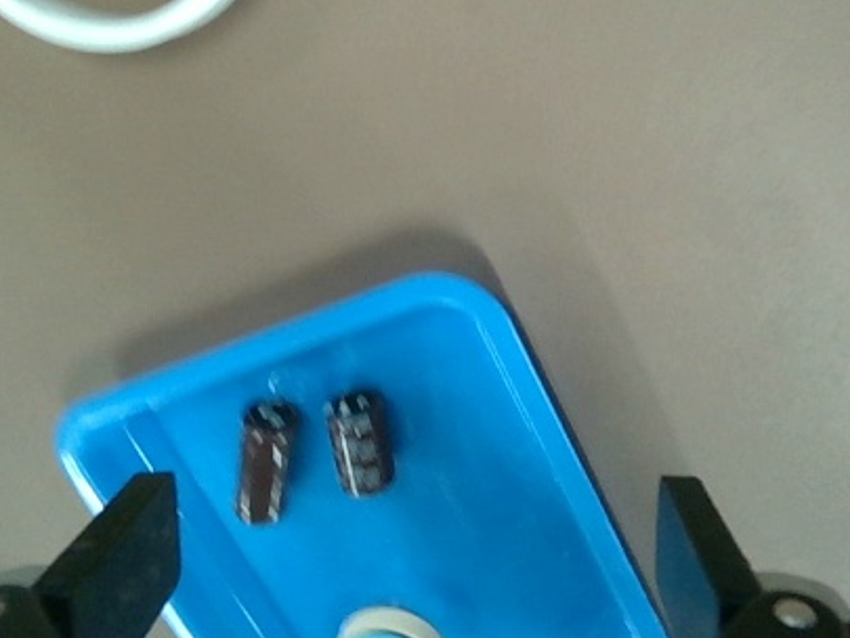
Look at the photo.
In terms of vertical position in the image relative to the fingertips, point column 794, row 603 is further down.
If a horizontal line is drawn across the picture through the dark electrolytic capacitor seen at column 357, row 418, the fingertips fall below it.
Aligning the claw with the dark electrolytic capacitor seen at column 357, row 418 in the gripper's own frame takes 4cm left and 6cm down.
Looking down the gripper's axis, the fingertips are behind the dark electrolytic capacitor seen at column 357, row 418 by 23cm.
